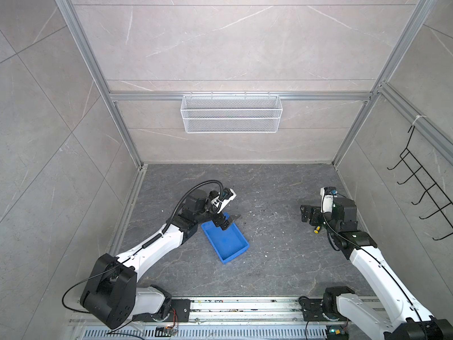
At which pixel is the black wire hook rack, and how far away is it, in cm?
(445, 206), 63.8 cm
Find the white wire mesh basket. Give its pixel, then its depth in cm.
(197, 117), 95.9 cm
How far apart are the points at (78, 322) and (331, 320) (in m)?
0.892
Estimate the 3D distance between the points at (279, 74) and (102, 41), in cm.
70.7
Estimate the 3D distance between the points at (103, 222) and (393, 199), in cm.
125.9
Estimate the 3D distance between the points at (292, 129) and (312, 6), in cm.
51.1
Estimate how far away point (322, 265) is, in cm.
86.0
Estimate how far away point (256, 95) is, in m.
0.912
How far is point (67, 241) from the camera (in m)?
0.734
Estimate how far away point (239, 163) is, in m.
1.241
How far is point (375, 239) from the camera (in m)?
0.959
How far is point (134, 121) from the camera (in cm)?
105.3
